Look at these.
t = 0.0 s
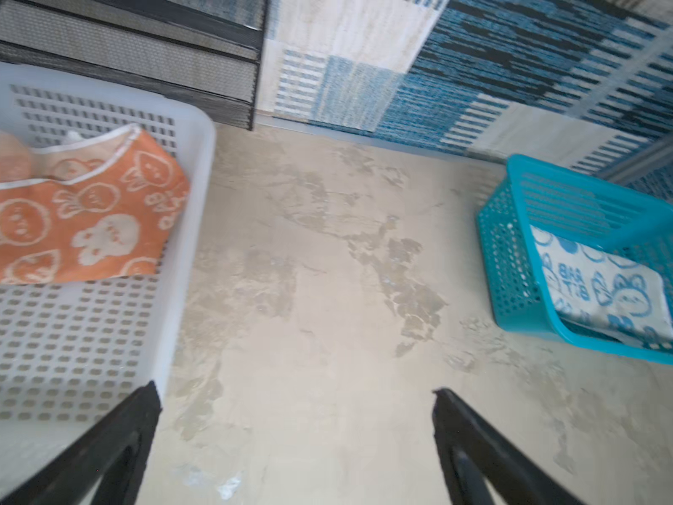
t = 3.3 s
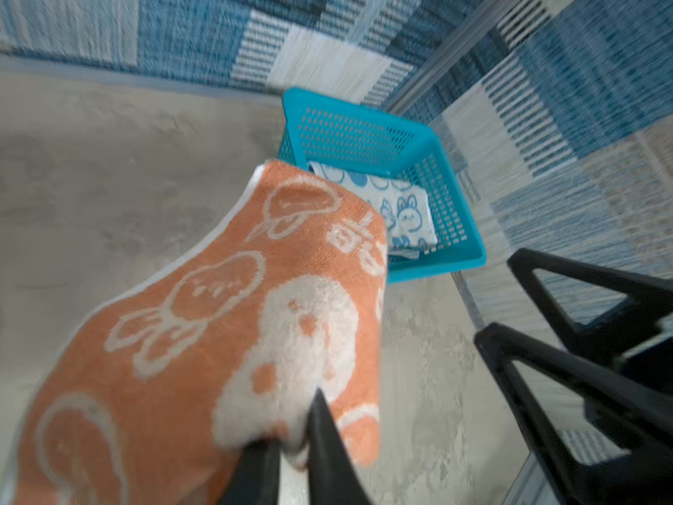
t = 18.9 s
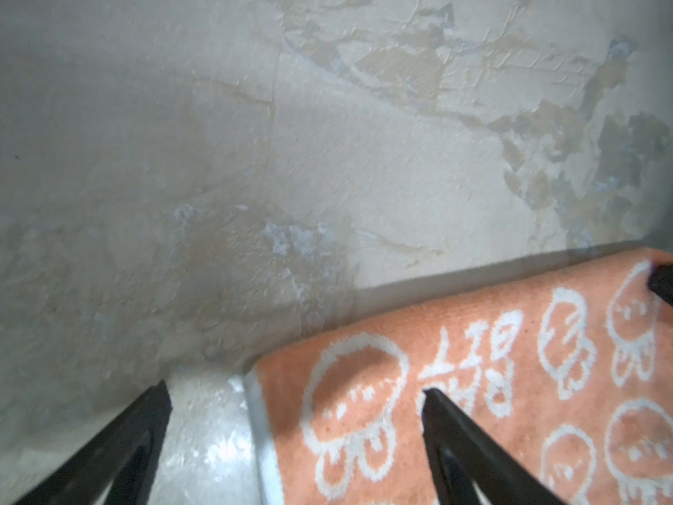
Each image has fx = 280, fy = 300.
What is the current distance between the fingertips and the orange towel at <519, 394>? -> About 4.7 inches
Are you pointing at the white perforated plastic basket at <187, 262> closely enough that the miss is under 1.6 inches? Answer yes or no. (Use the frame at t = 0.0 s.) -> No
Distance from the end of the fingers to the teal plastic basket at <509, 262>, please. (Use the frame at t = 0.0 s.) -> About 17.1 inches
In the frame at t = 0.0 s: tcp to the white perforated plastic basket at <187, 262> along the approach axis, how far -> About 6.1 inches
